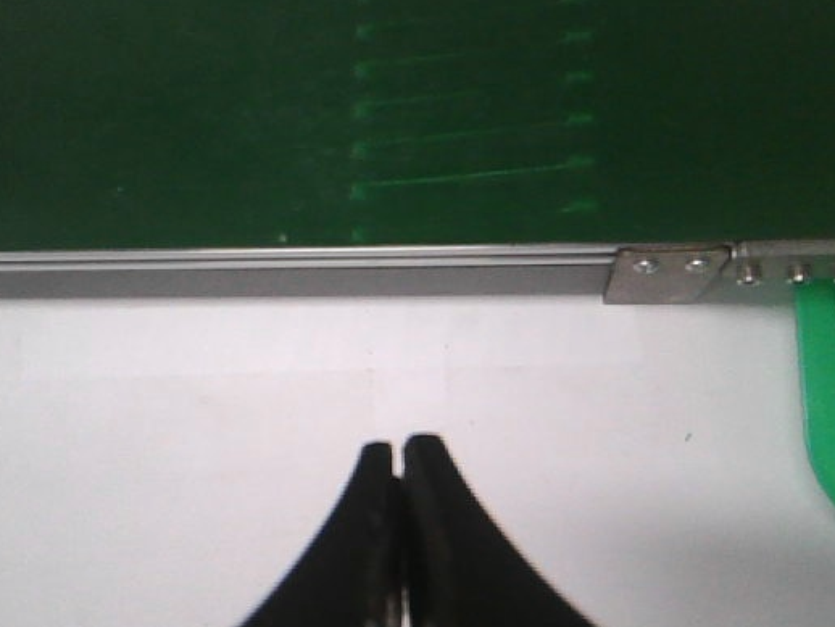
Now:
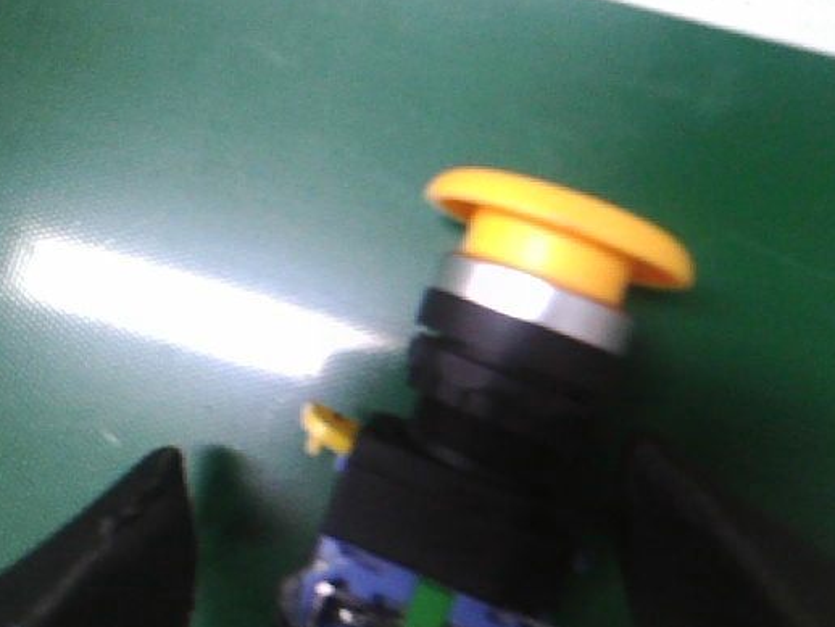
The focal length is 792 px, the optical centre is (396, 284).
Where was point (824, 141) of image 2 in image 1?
out of view
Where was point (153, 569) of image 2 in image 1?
on the gripper
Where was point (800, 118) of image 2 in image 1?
out of view
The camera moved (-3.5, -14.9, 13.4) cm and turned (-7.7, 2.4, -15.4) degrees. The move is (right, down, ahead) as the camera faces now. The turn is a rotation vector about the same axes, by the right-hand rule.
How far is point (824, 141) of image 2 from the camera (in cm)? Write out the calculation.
Same point in image 1: out of view, so can't triangulate
Estimated depth ≈ 13.5 cm
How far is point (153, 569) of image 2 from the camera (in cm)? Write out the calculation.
Same point in image 1: it moves with the camera, so can't triangulate
Estimated depth ≈ 9.7 cm
